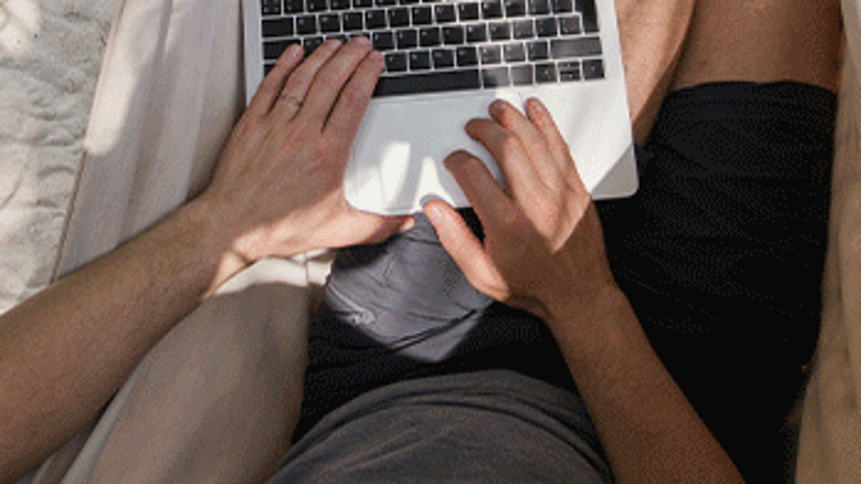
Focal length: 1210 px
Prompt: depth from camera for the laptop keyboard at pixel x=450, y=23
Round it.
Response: approx. 1.00 meters

